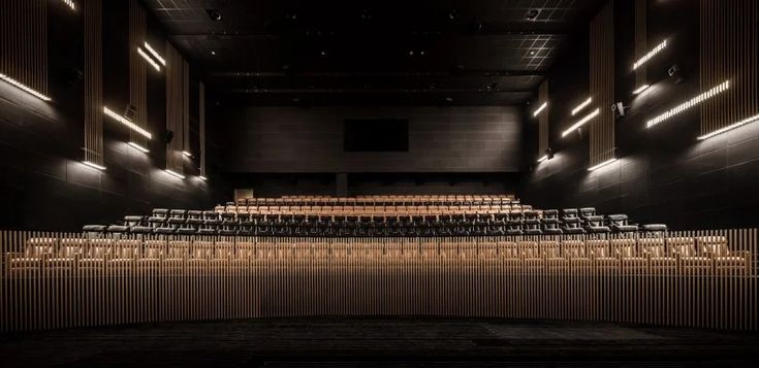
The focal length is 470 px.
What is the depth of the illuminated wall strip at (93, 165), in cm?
773.2
